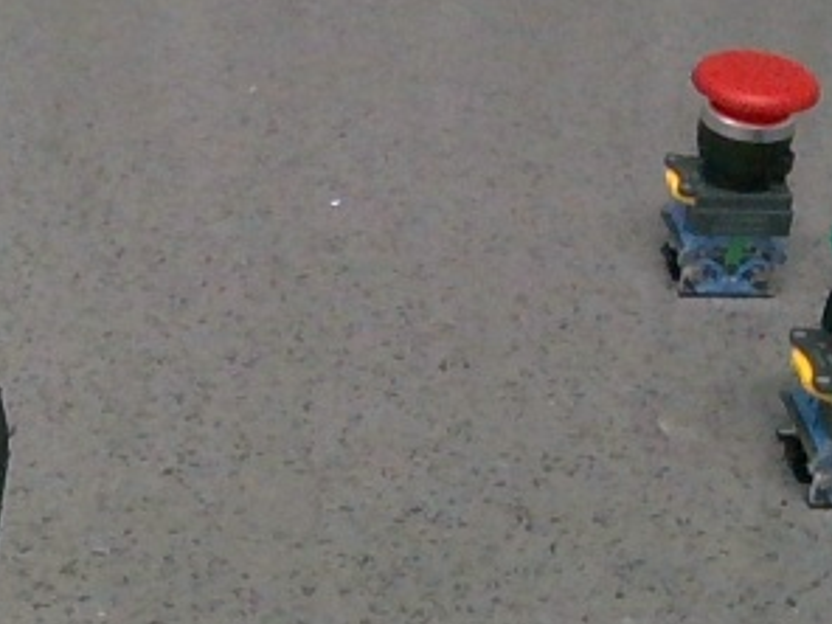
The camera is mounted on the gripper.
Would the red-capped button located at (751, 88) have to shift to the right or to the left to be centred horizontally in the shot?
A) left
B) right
A
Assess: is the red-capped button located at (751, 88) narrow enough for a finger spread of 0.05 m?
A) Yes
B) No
A
